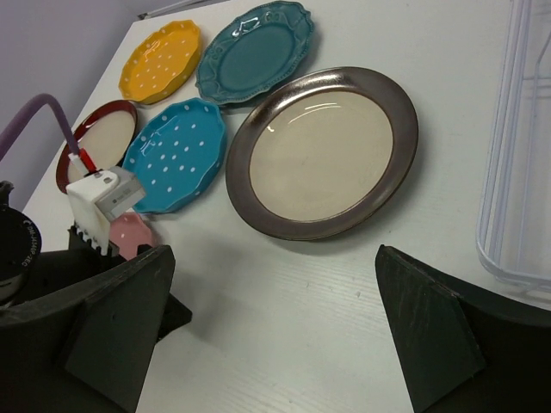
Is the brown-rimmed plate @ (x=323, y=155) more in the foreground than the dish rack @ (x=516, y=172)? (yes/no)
No.
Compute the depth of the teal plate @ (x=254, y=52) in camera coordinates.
Around 535 millimetres.
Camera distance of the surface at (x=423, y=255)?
Around 304 millimetres.
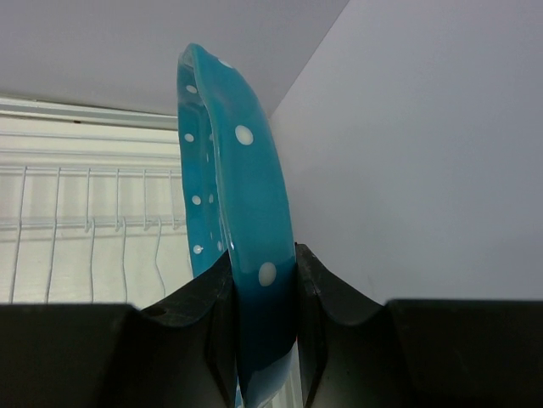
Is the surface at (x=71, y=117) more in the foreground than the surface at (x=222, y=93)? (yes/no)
No.
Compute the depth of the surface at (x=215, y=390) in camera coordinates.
Around 75 millimetres.
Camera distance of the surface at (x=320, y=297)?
Around 83 millimetres.
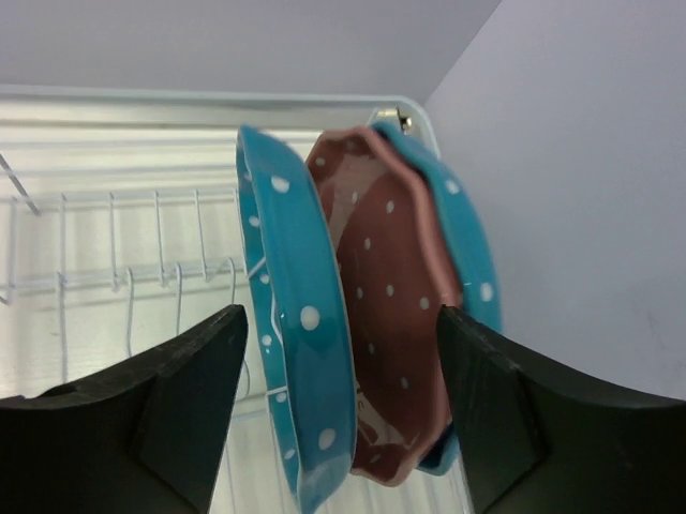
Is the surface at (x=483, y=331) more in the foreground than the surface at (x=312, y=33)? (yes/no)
Yes.
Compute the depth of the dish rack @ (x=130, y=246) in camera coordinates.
Around 317 millimetres.
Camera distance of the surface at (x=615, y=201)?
Around 266 millimetres.
